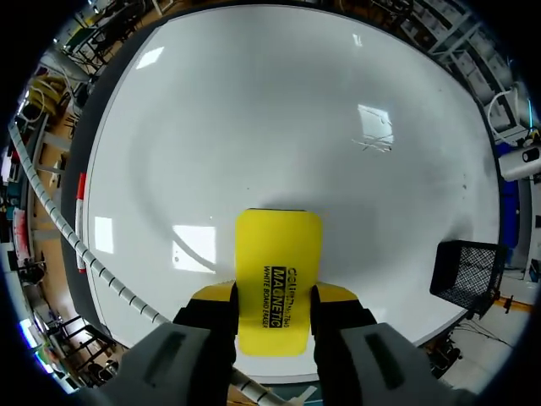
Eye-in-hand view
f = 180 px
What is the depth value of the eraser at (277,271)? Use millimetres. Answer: 92 millimetres
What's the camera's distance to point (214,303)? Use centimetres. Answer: 7.4 centimetres
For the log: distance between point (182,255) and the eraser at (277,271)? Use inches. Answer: 3.8 inches
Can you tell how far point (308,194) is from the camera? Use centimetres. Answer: 14.6 centimetres
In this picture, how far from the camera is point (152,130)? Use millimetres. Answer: 143 millimetres
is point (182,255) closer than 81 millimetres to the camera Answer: no
